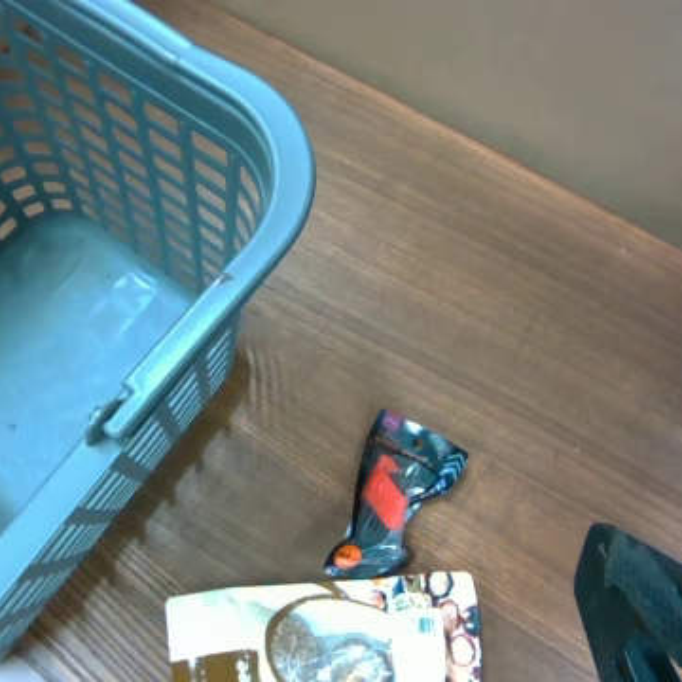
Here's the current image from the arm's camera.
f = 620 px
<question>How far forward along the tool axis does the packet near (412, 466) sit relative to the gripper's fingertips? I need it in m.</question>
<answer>0.332 m.</answer>
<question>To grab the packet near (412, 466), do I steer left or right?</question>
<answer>Right.</answer>
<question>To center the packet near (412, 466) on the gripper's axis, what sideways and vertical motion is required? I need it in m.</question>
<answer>Right by 0.113 m, down by 0.238 m.</answer>
